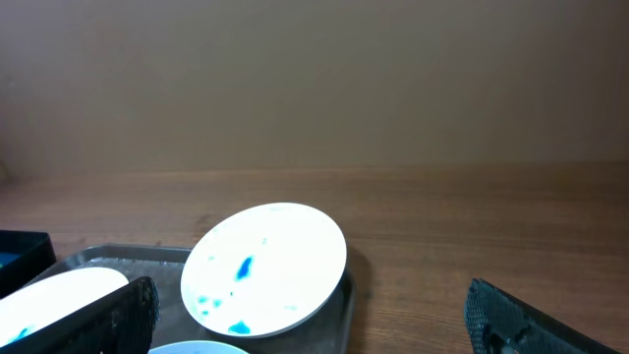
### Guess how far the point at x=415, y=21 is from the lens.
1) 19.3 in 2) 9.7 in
1)

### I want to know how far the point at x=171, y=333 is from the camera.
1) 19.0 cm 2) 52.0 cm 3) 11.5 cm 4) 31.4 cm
4)

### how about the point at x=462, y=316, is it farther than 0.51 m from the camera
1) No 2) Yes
1)

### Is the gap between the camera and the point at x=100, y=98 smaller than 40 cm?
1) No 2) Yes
1)

